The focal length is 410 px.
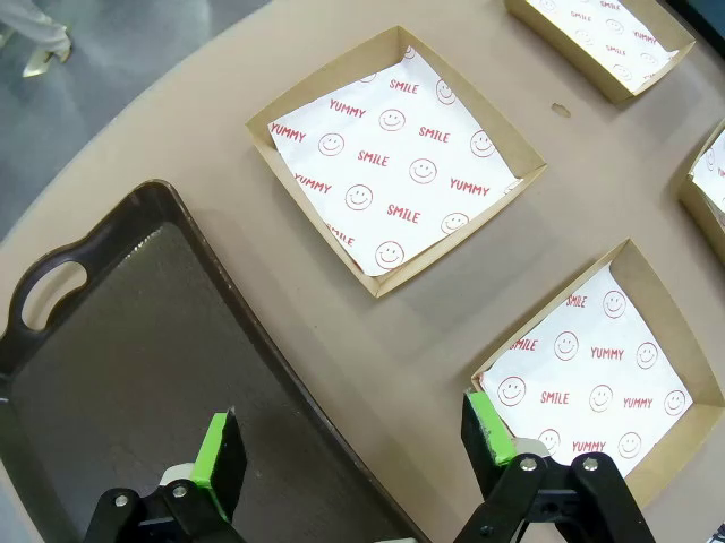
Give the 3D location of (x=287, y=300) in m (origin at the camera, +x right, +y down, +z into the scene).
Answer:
(-0.043, 0.013, 0.256)

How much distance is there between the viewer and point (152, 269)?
0.874ft

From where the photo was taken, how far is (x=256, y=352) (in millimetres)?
248

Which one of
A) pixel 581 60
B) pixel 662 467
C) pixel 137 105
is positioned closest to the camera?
pixel 662 467

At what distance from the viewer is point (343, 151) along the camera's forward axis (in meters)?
0.268

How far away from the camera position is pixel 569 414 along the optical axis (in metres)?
0.224

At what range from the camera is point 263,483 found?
23.4cm

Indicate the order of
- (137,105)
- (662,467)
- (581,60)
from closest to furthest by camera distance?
(662,467), (581,60), (137,105)

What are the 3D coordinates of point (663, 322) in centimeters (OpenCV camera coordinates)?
(19.9, 2.8, 21.2)

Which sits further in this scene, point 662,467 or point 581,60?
point 581,60

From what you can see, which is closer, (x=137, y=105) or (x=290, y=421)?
(x=290, y=421)

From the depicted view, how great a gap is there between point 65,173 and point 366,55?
10.96 inches

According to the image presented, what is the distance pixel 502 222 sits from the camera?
25.1cm

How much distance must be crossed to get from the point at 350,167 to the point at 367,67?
79 mm

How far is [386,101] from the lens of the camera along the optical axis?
26.9cm

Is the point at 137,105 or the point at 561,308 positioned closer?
the point at 561,308

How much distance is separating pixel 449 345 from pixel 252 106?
221 mm

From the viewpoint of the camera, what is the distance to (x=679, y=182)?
0.243 meters

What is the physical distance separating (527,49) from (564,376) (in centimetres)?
24.8

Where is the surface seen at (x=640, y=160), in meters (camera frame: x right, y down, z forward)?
(0.216, -0.091, 0.249)

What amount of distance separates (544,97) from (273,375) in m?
0.273

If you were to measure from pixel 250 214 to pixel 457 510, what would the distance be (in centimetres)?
23.6

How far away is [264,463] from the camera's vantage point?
0.236 metres
